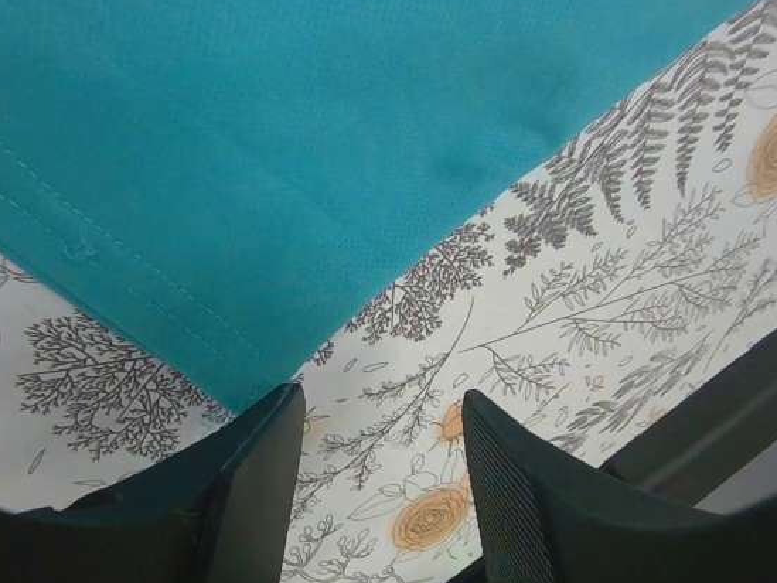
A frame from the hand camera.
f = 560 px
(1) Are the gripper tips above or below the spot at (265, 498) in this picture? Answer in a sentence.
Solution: The gripper tips appear above the spot at (265, 498) in the picture.
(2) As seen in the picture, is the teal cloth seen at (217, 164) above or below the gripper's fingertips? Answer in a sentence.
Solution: In the picture, the teal cloth seen at (217, 164) is above the gripper's fingertips.
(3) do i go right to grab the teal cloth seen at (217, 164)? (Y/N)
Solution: N
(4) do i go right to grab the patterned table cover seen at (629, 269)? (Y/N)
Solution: Y
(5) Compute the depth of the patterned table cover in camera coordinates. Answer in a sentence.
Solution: Measured from the camera, the patterned table cover is 223 mm away.
